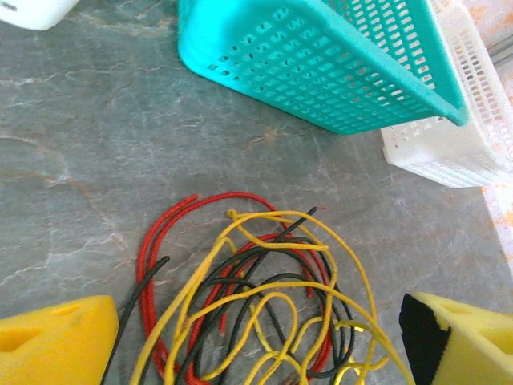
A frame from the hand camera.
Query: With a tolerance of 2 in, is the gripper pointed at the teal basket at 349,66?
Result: no
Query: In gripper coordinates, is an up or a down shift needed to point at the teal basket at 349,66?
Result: up
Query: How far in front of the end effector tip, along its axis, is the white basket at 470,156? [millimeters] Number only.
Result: 226
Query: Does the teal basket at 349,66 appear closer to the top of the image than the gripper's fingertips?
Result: yes
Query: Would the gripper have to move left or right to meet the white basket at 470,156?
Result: right
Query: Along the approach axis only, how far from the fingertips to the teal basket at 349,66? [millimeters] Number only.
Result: 145
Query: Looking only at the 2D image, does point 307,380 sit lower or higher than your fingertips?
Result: lower
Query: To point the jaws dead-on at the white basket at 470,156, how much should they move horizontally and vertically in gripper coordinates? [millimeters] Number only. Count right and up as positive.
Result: [209, -29]
